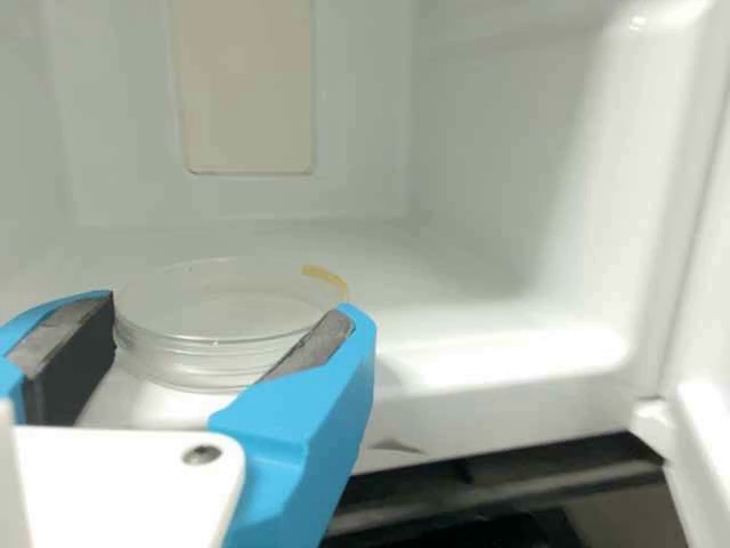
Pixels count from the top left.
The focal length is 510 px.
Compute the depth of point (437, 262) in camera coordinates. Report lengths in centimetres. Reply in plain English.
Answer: It's about 31.9 centimeters away.
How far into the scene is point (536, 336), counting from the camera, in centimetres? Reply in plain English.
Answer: It's roughly 22.5 centimeters from the lens.
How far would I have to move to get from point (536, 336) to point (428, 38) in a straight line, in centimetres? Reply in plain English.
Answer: Estimated: 23.6 centimeters.
